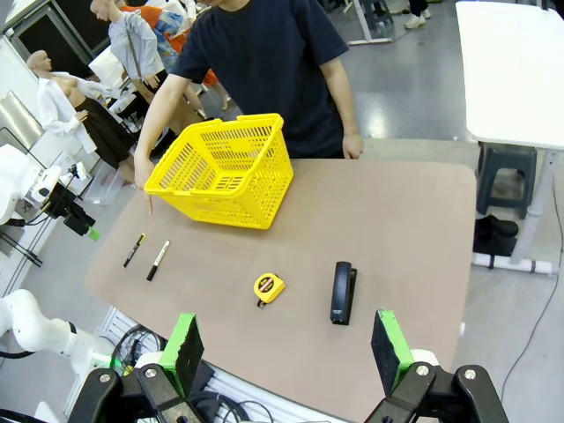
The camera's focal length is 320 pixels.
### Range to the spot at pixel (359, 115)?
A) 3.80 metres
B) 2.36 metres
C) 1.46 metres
B) 2.36 metres

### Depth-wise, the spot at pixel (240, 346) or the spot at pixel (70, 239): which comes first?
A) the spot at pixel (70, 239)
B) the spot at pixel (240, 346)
B) the spot at pixel (240, 346)

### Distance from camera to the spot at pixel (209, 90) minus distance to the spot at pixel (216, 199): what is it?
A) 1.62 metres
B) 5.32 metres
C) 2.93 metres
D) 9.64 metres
C) 2.93 metres

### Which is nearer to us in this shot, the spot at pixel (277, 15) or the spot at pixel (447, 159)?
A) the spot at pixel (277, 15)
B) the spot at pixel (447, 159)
A) the spot at pixel (277, 15)

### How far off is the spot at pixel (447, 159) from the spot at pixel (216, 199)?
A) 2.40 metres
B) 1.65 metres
B) 1.65 metres

